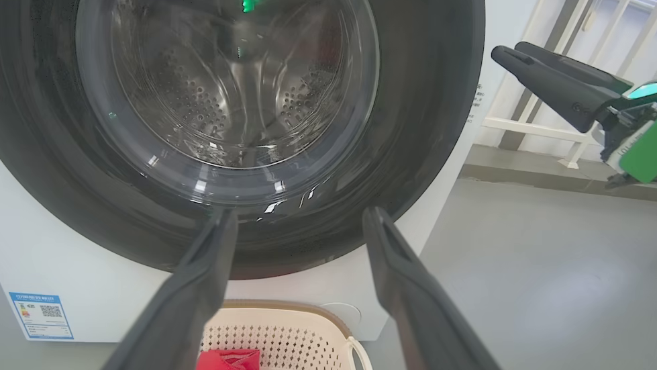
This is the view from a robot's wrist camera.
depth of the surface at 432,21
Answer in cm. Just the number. 31.4
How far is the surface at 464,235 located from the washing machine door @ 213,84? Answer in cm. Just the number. 97.3
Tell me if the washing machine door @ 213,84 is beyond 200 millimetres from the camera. Yes.
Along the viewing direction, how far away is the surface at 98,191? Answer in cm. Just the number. 33.5
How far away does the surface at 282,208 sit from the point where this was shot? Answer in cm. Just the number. 41.7
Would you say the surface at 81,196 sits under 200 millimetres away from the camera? No.
